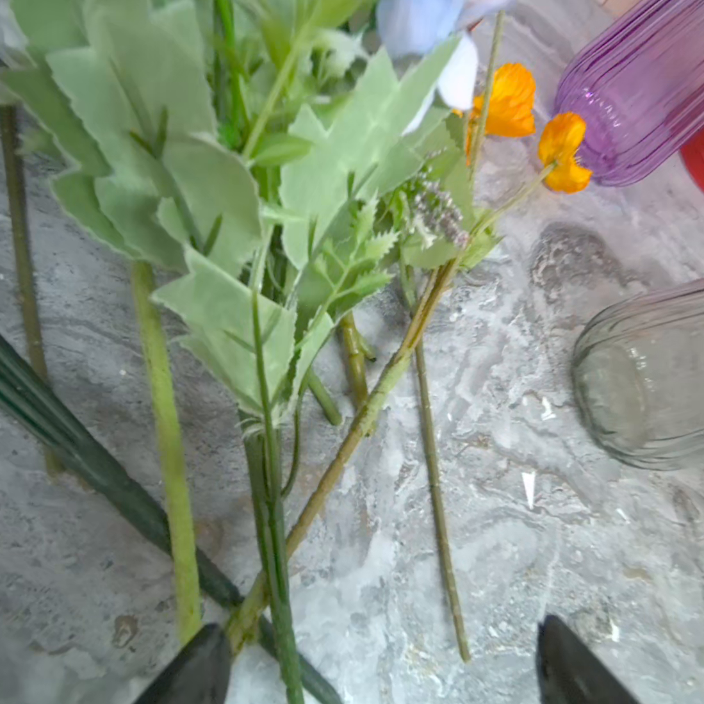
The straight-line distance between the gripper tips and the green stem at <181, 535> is 6.7 centimetres.
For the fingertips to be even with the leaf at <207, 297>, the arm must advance 2.7 centimetres.
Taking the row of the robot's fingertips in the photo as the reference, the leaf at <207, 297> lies above it.
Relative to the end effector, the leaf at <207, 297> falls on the left.
